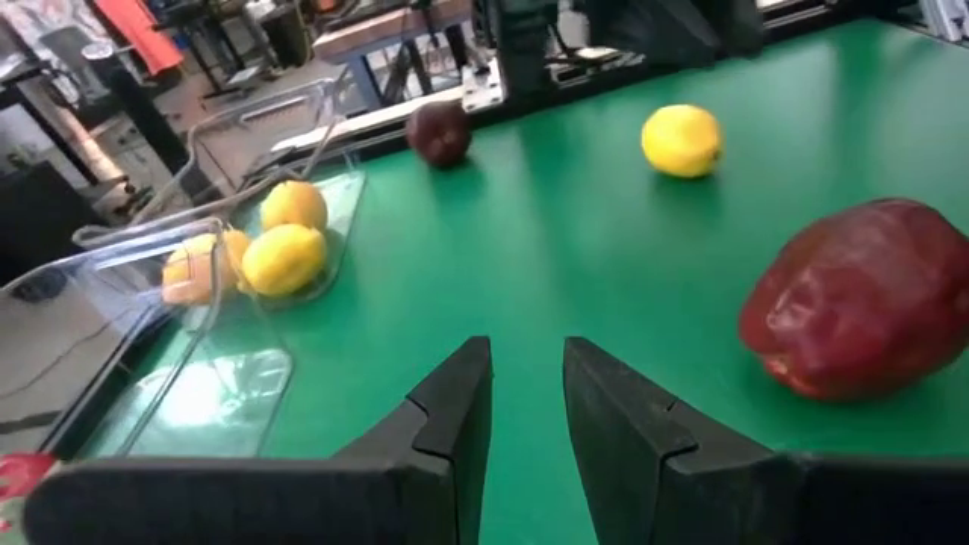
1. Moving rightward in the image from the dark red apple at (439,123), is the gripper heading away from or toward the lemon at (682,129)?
toward
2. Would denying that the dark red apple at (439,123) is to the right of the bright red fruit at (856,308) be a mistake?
no
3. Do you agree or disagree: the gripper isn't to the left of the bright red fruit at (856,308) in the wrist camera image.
disagree
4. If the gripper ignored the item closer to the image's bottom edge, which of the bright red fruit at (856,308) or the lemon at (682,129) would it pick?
the lemon
